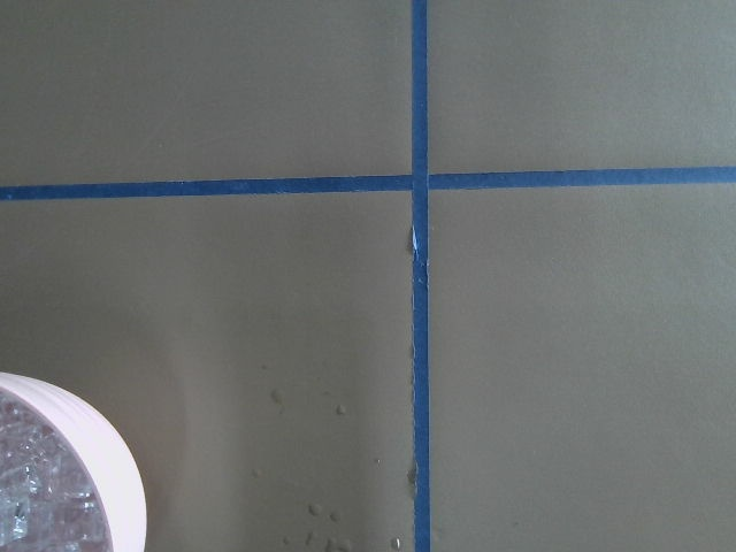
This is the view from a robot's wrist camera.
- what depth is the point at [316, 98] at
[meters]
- Around 0.36 metres.
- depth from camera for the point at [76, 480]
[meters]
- I'd estimate 0.32 metres.
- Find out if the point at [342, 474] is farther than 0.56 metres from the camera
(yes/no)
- no
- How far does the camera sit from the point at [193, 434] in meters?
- The depth is 0.36 metres.
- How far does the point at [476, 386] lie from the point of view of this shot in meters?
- Depth: 0.35 metres.
